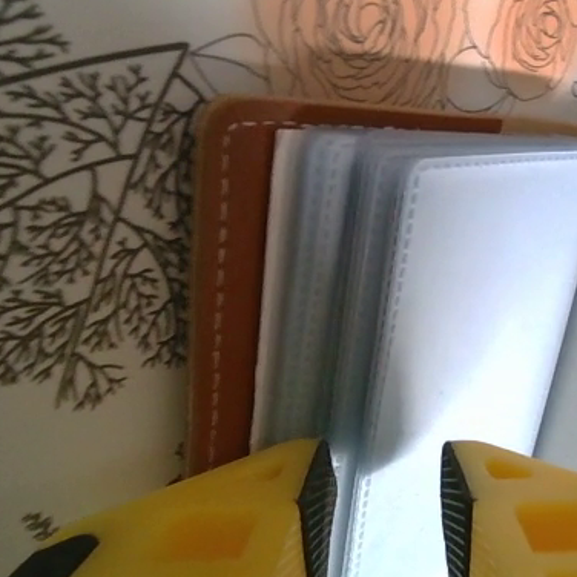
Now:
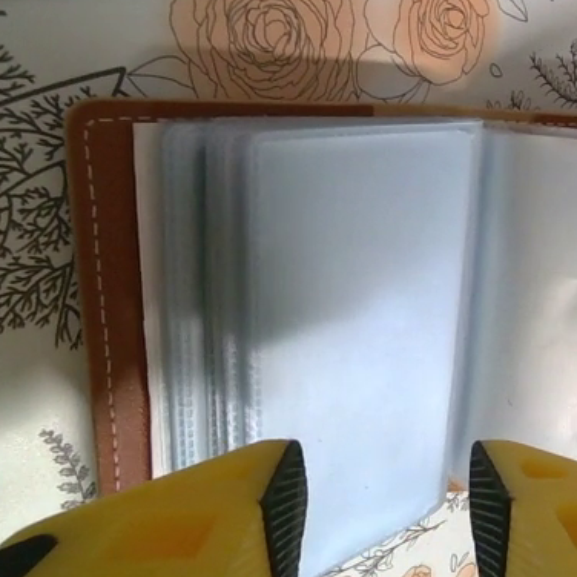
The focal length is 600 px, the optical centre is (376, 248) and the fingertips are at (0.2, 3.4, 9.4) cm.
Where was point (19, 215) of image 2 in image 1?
[26, 234]
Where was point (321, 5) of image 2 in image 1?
out of view
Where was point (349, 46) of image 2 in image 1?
[443, 46]
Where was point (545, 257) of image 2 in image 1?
out of view
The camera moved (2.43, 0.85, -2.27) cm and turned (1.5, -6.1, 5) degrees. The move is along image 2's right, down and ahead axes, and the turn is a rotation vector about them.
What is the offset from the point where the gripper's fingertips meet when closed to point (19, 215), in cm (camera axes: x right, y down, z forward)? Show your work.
Match in image 1: (26, 234)
Lens distortion: small
Without the rotation = (26, 234) rotated by (-1.5, 6.1, -5) degrees = (107, 276)
Disparity in x = 107 - 19 = 88 px
Pixels from centre = 107 - 376 = -269 px
Depth = (focal length · move right - pixels from centre · move ahead) / disparity = (600 · 2.43 - (-269) · (-2.27)) / 88 = (1458 - 610.63) / 88 = 847.37 / 88 = 9.6 cm
Right of the camera = (x - centre x) · depth / focal length = (19 - 376) · 9.6 / 600 = -5.7 cm
Down from the camera = (y - centre y) · depth / focal length = (215 - 248) · 9.6 / 600 = -0.5 cm
Offset = (right, down, depth) - fingertips = (-5.7, -0.5, 9.6) - (0.2, 3.4, 9.4) = (-5.9, -3.9, 0.2) cm
Would closing now pinch that exact spot? no
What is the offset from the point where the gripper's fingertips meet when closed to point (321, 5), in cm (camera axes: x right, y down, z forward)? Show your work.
Match in image 1: out of view, so can't triangulate
Depth ≈ 11.5 cm
Right of the camera = (x - centre x) · depth / focal length = (321 - 376) · 11.5 / 600 = -1.1 cm
Down from the camera = (y - centre y) · depth / focal length = (5 - 248) · 11.5 / 600 = -4.7 cm
Offset = (right, down, depth) - fingertips = (-1.1, -4.7, 11.5) - (0.2, 3.4, 9.4) = (-1.3, -8.1, 2.1) cm
Would closing now pinch that exact spot? no
